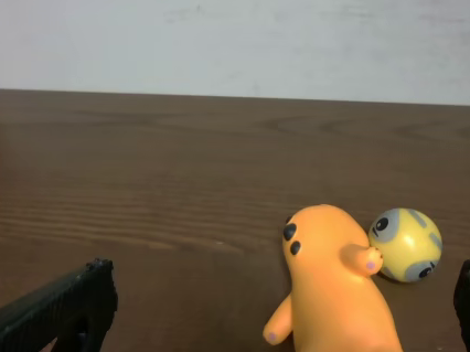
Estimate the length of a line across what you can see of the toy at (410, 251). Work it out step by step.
True size: about 5.7 cm
Endpoints: (393, 209), (421, 278)
Size in the image = sqrt((421 - 393)^2 + (278 - 209)^2) = 74 px
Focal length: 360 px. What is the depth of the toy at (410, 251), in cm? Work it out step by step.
Depth = focal length * true size / size in the image = 360 * 5.7 / 74 = 27.7 cm
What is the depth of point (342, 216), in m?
0.283
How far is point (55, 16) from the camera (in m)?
0.549
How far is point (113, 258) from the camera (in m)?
0.307
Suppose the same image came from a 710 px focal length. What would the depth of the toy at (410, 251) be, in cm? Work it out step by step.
Depth = focal length * true size / size in the image = 710 * 5.7 / 74 = 54.7 cm
